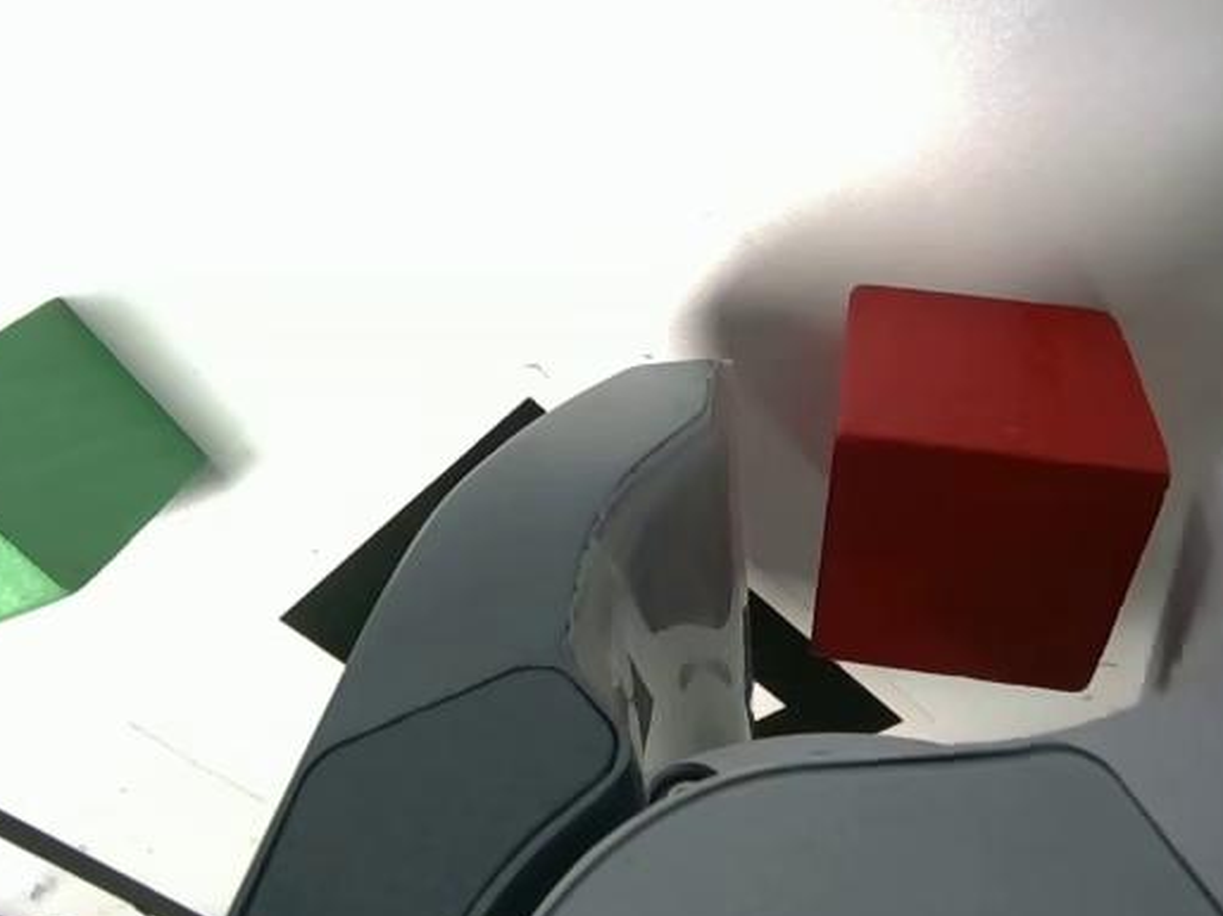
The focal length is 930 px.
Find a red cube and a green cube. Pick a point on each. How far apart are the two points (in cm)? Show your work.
Red cube: pixel (998, 460), depth ≈ 11.0 cm
Green cube: pixel (77, 455), depth ≈ 16.4 cm
Offset across the image ≈ 14.8 cm
Depth offset = 16.4 - 11.0 = 5.4 cm
Straight-line distance = sqrt(offset across the image^2 + depth offset^2) = sqrt(14.8^2 + 5.4^2) = 15.8 cm
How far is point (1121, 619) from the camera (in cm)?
17.6
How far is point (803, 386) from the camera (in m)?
0.156
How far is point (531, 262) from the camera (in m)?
0.151
